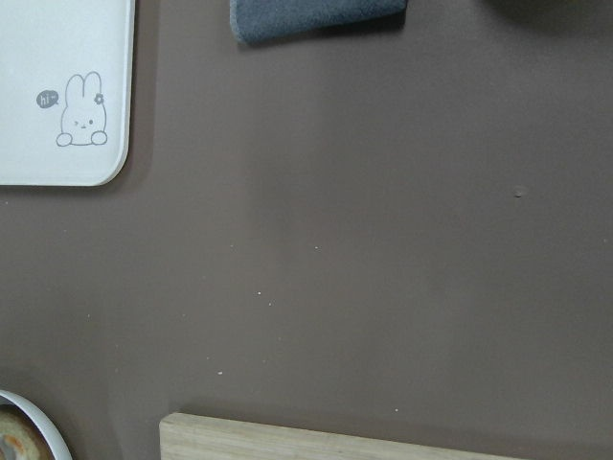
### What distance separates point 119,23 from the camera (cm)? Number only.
37.2

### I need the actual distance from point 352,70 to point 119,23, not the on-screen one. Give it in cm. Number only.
21.4

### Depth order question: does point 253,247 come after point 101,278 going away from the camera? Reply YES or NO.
NO

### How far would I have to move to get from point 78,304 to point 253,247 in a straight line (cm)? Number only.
18.2

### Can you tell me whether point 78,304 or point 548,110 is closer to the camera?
point 548,110

